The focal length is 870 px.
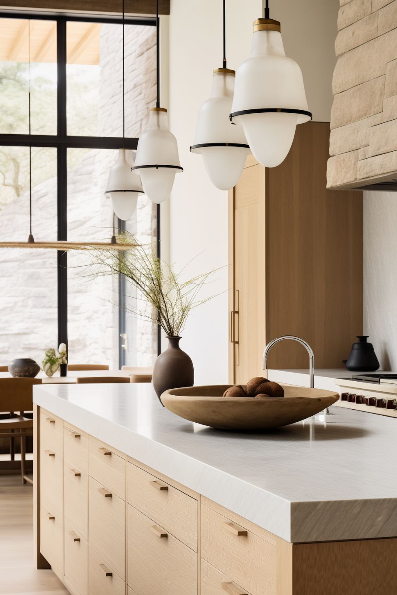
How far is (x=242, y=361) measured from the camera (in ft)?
18.2

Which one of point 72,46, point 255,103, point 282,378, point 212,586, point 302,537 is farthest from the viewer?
point 72,46

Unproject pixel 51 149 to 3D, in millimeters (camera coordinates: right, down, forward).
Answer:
(-1340, -1349, 7944)

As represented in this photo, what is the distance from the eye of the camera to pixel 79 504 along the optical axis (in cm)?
322

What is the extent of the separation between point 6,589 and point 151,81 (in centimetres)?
537

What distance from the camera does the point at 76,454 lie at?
3274mm

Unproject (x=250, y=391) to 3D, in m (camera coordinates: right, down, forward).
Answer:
(0.15, 0.27, 2.46)

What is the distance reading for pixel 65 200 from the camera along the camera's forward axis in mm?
7949

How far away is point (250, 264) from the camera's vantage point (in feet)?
17.8

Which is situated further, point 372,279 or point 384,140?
point 372,279

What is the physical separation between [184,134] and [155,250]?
47.3 inches

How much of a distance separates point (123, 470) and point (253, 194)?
9.97 feet

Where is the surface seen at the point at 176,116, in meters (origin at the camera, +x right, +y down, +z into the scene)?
(-0.19, -1.55, 7.50)

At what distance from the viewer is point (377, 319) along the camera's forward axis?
16.8 feet

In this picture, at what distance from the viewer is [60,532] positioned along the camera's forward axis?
140 inches

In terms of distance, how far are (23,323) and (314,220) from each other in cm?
352

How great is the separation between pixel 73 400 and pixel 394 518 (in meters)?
2.06

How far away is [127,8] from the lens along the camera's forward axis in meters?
7.54

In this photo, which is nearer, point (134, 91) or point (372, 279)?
point (372, 279)

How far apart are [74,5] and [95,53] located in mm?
595

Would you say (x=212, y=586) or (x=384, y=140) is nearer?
(x=212, y=586)

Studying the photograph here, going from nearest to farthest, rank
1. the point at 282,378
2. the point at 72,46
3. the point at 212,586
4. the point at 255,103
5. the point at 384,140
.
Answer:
the point at 212,586
the point at 255,103
the point at 384,140
the point at 282,378
the point at 72,46

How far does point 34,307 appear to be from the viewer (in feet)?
25.8
